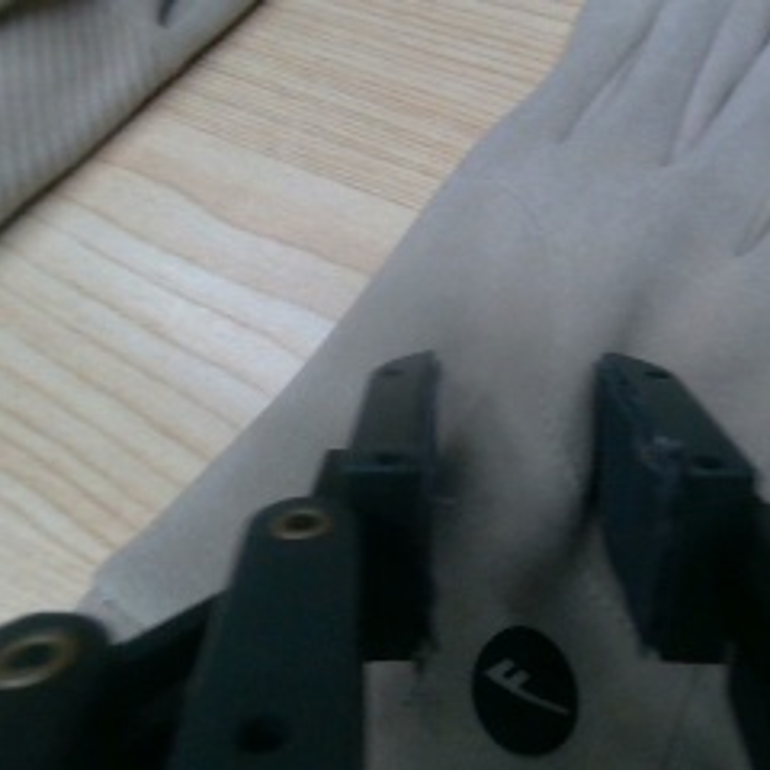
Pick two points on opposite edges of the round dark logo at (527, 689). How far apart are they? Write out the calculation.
Physical size ≈ 1.2 cm
Endpoints: (473, 689), (575, 689)
Size in pixels = 575 − 473 = 102 px
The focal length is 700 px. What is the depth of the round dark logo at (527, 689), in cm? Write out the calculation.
Distance from the camera = focal length × physical size ÷ size in pixels = 700 × 1.2 ÷ 102 = 8.2 cm
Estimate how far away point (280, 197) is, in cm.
14.6
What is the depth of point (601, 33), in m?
0.162
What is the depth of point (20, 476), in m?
0.116
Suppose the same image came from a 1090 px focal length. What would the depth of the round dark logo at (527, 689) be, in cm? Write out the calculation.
Distance from the camera = focal length × physical size ÷ size in pixels = 1090 × 1.2 ÷ 102 = 12.8 cm
